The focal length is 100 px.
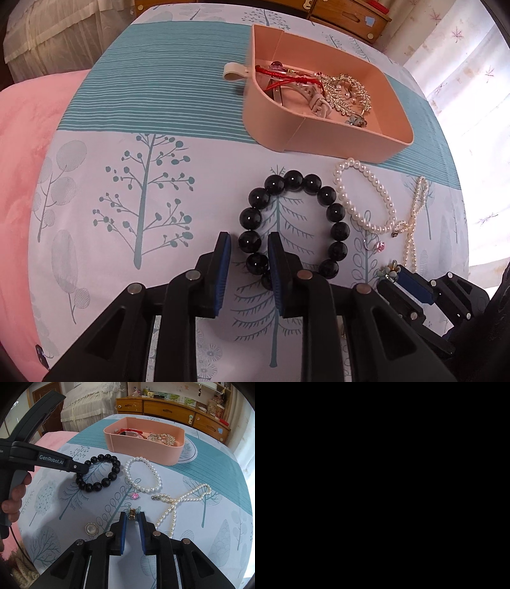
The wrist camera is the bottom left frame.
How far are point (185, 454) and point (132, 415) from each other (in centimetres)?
36.5

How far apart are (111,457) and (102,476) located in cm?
4.3

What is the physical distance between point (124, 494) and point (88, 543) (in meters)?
0.10

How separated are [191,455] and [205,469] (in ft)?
0.16

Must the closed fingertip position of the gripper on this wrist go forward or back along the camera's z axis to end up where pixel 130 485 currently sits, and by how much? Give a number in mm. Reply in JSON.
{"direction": "forward", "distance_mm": 31}

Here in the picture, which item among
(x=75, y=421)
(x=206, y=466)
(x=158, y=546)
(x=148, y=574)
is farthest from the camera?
(x=75, y=421)

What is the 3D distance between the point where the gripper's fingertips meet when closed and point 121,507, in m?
0.02

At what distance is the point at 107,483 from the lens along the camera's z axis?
15.2 centimetres

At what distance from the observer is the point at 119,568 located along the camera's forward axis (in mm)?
95

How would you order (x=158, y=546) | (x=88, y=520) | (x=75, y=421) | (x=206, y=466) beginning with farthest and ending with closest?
(x=75, y=421)
(x=206, y=466)
(x=88, y=520)
(x=158, y=546)

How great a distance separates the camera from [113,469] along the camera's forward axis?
6.51 inches

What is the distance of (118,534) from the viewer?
81 millimetres

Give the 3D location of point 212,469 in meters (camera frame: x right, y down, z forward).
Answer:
(0.200, -0.056, 0.176)

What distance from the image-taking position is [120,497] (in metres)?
0.15

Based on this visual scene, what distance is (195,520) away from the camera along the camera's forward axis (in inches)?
4.75

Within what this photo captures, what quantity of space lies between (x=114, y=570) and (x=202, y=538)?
132mm

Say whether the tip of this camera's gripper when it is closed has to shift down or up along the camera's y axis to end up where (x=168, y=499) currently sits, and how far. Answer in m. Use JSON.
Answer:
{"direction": "up", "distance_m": 0.025}

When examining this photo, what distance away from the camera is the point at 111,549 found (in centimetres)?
6.9

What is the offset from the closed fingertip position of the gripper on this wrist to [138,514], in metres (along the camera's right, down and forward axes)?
(0.007, -0.006, -0.002)

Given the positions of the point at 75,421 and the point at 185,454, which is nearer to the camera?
the point at 185,454

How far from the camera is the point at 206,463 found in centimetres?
18.6

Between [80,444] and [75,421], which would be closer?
[80,444]

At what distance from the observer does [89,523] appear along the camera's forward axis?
0.419ft

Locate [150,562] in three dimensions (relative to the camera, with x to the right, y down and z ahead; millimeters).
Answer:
(24, 89, 98)

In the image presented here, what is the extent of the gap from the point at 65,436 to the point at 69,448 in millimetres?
641

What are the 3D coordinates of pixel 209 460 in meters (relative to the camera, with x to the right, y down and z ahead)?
(0.214, -0.086, 0.194)

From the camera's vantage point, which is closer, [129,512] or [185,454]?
[129,512]
